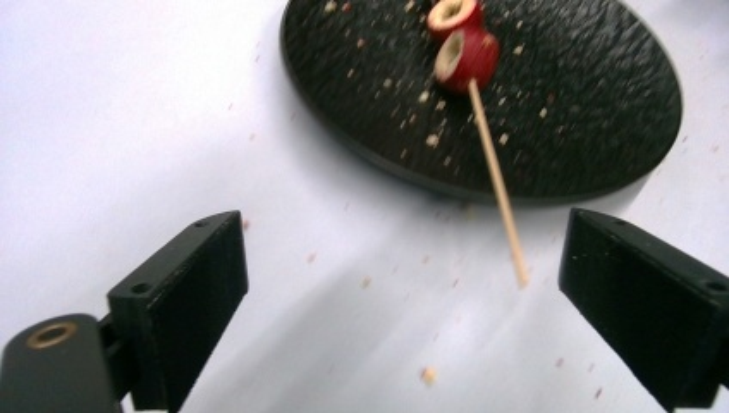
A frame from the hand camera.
What's the camera-distance offset of the skewer @ [499, 184] beyond point [578, 222]?
(1) 5in
(2) 2in
(2) 2in
The plate @ [594, 129] to point [532, 255], how far?
(1) 3in
(2) 6in
(3) 2in
(4) 4in
(1) 3in
Distance from point [657, 119] to the fruit @ [468, 54]?
(1) 4in
(2) 6in
(1) 4in
Checking: how far is point [532, 255] from my camera right now?
(1) 6in
(2) 11in
(1) 6in
Guess how far the plate @ [594, 129] is from the lens.
(1) 5in
(2) 3in
(3) 2in
(4) 7in
(4) 7in
How much is the distance from the skewer @ [499, 184] to point [317, 209]?
(1) 3in
(2) 6in
(3) 11in
(1) 3in
does the fruit @ [468, 54] sit further than 10in away from the lens
(1) No
(2) Yes
(1) No
How far is point [514, 276] from where the picture was taken?
(1) 35in
(2) 11in
(3) 6in
(4) 19in
(3) 6in
